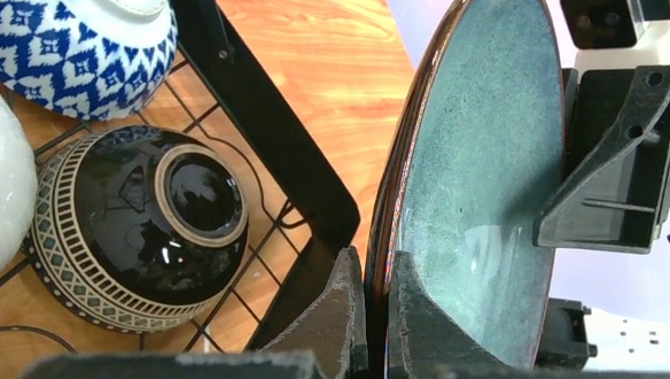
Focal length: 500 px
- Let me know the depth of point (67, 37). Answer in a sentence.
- The range from the camera to point (67, 37) is 248 millimetres.
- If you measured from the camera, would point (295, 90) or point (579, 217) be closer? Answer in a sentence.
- From the camera's viewpoint, the closer of point (295, 90) and point (579, 217) is point (579, 217).
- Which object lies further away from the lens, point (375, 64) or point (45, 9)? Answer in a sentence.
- In terms of distance to the camera, between point (375, 64) and point (45, 9) the larger belongs to point (375, 64).
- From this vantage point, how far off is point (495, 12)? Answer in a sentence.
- From the viewpoint of this photo, point (495, 12) is 165 millimetres away.
